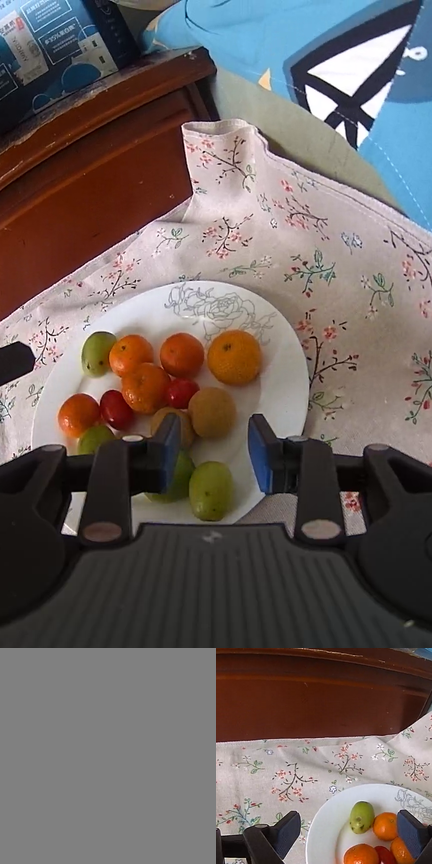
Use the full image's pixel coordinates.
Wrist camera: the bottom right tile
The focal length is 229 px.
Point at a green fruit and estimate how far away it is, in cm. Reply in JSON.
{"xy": [362, 817], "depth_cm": 23.4}
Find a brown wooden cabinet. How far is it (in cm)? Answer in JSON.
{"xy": [288, 696], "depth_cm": 26.8}
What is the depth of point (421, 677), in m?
0.325
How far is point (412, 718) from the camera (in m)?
0.384
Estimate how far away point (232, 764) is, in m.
0.255
